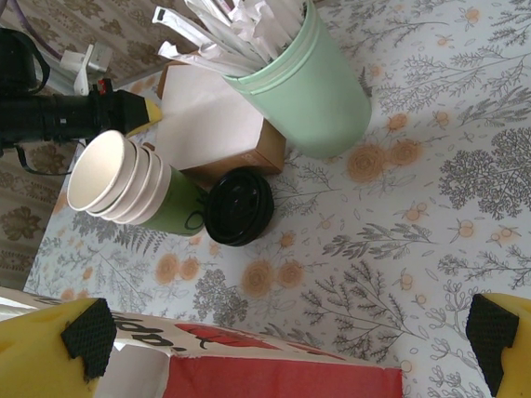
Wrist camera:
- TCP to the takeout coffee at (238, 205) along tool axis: 31 centimetres
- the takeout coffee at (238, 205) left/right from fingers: 6 centimetres left
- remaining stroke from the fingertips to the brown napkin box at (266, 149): 32 centimetres
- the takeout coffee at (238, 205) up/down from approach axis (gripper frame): 15 centimetres down
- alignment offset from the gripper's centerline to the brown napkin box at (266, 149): 2 centimetres left / 8 centimetres down
